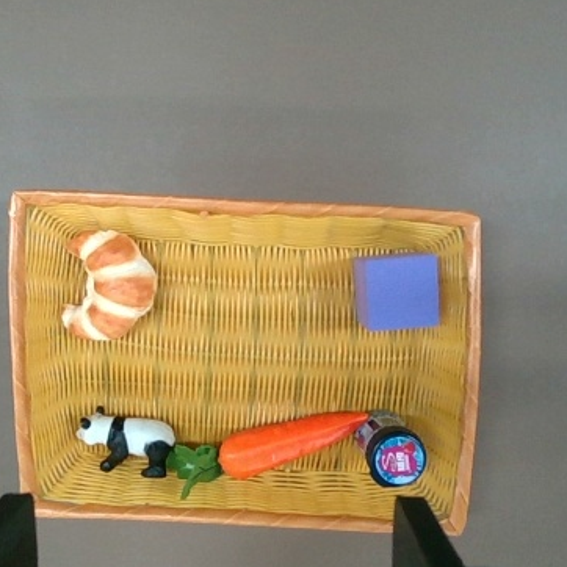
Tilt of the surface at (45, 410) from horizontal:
64 degrees
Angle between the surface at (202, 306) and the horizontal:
0 degrees
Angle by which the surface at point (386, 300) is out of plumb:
86 degrees
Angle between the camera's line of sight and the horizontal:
85 degrees
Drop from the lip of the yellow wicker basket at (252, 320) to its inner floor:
6.2 centimeters
